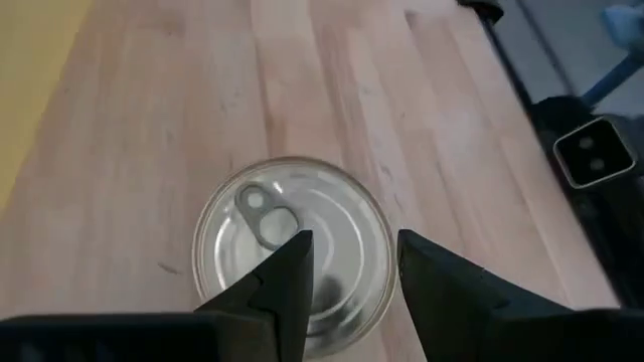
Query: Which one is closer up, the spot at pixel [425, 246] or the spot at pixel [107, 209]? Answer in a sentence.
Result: Measured from the camera, the closer of the spot at pixel [425, 246] and the spot at pixel [107, 209] is the spot at pixel [425, 246].
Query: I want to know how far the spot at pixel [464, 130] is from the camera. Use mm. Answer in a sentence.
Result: The estimated depth of the spot at pixel [464, 130] from the camera is 245 millimetres.
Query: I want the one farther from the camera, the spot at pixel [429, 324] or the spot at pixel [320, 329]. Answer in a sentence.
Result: Checking the spot at pixel [429, 324] against the spot at pixel [320, 329], the farther from the camera turns out to be the spot at pixel [320, 329].
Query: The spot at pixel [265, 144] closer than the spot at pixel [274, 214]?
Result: No
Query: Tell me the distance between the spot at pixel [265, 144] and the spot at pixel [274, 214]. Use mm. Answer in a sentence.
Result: Measured point to point, the spot at pixel [265, 144] and the spot at pixel [274, 214] are 64 millimetres apart.
